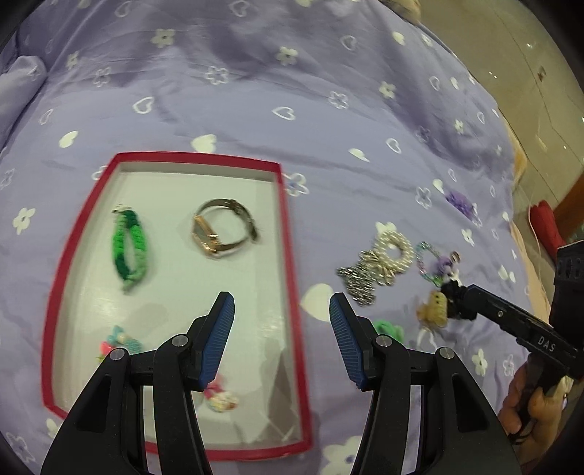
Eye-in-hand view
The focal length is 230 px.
Q: In this picture, how far from the camera is the red tray @ (x=289, y=255)?
A: 19.7 centimetres
Q: In this picture, how far from the camera is point (x=416, y=176)?
A: 39.4 centimetres
Q: In this picture, how far from the camera is the bedspread @ (x=328, y=73)?
A: 37.0 centimetres
Q: In this picture, how far from the camera is point (x=291, y=103)?
A: 35.5 centimetres
Q: In this picture, how far from the camera is point (x=150, y=341)?
A: 14.6 centimetres
Q: In this picture, how far from the camera is point (x=210, y=412)?
A: 12.7 centimetres
Q: How far are point (x=416, y=176) and the red tray @ (x=289, y=255) from each other?
A: 36.5 centimetres
Q: Point (x=403, y=337) and point (x=346, y=176): which is further from the camera?
A: point (x=346, y=176)
